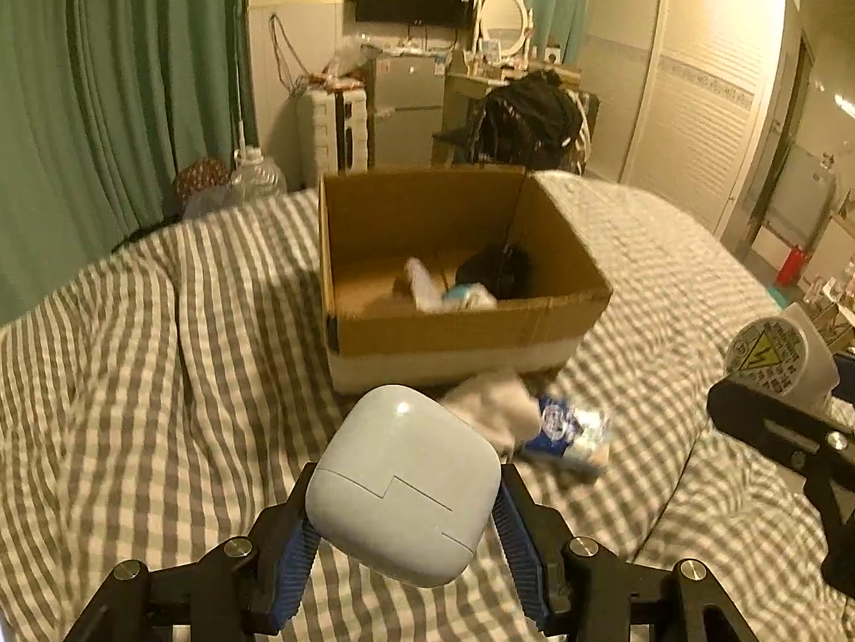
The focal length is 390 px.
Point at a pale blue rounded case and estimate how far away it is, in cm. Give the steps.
Location: (402, 486)
Opposite edges: (330, 442), (483, 534)
Size in the image = √((483 - 330)² + (534 - 442)²) = 179 px
Physical size ≈ 4.5 cm
Distance from the camera = focal length · physical size / size in the image = 390 · 4.5 / 179 = 9.8 cm
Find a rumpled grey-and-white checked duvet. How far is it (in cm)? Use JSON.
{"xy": [139, 384], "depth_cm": 24.0}
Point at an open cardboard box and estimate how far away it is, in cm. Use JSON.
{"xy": [462, 327], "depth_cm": 25.6}
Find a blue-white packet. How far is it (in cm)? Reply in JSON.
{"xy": [570, 435], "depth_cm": 28.6}
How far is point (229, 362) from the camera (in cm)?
30.2
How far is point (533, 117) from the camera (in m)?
1.146
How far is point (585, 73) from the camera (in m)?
2.022
